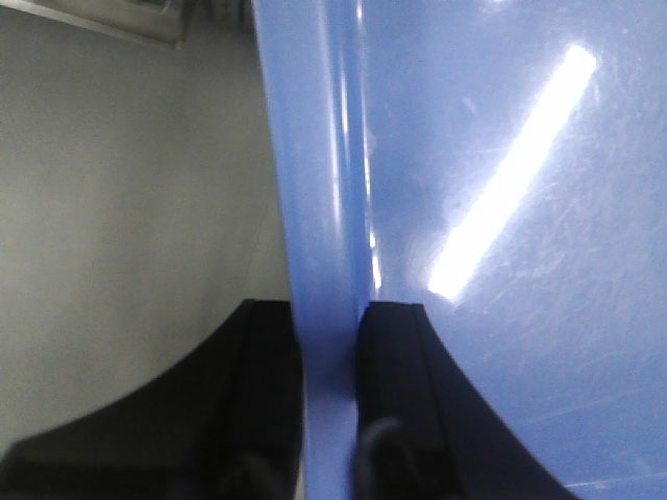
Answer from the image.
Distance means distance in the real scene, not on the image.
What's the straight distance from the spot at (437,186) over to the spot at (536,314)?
52 mm.
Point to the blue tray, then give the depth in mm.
(521,208), 149 mm
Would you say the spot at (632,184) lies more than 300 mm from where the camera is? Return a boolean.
False
